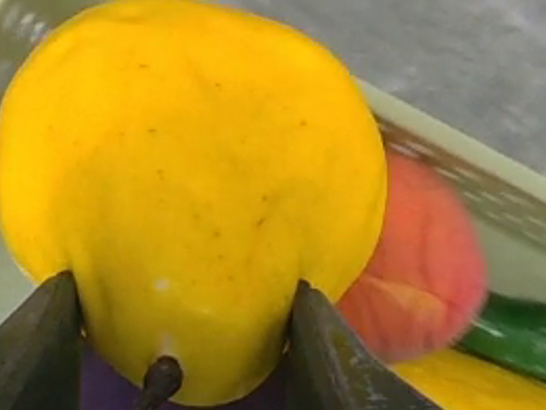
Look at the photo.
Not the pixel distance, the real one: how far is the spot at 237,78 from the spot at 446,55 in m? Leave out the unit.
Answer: 0.168
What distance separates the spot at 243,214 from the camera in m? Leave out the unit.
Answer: 0.139
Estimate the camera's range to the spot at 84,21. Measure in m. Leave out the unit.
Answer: 0.159
